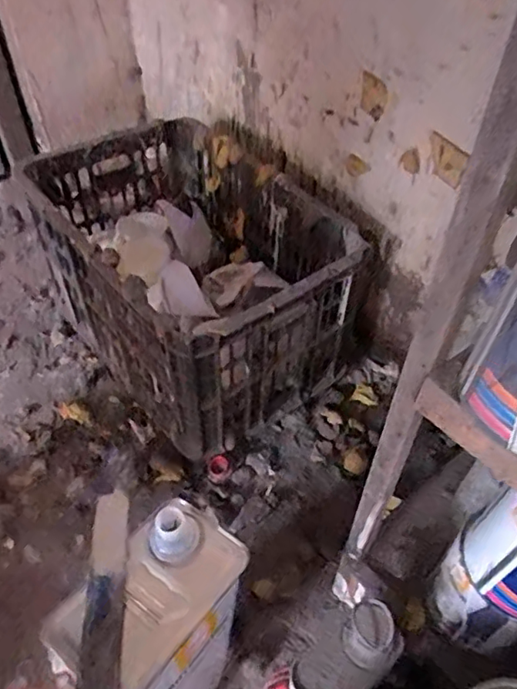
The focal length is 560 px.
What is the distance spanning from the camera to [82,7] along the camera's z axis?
1142 millimetres

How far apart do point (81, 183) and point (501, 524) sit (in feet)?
2.741

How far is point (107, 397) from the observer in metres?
0.937

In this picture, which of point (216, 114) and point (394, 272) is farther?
point (216, 114)

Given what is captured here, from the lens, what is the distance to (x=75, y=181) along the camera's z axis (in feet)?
3.170

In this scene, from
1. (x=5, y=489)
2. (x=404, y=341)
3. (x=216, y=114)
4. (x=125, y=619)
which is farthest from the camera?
(x=216, y=114)

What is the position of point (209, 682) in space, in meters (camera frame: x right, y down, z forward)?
(-0.059, 0.407, 0.650)

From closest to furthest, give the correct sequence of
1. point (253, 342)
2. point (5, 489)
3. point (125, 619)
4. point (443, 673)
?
1. point (125, 619)
2. point (443, 673)
3. point (253, 342)
4. point (5, 489)

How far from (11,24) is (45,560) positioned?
3.202 feet

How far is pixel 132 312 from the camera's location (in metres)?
0.721

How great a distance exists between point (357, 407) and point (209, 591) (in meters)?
0.526

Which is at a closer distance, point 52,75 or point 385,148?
point 385,148

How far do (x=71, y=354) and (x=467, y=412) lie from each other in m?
0.805

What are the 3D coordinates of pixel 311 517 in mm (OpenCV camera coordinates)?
(80, 259, 818)

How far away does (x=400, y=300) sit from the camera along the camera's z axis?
921mm

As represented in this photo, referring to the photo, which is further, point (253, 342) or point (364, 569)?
point (253, 342)

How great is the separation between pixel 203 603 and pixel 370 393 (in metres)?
0.562

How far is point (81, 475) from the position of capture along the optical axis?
0.846 metres

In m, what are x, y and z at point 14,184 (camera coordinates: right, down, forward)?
(-0.533, -0.347, 1.280)

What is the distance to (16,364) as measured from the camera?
0.996 m

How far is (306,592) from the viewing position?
73.1 centimetres

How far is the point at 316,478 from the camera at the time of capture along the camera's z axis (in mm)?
865

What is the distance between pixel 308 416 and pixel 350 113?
0.466 metres
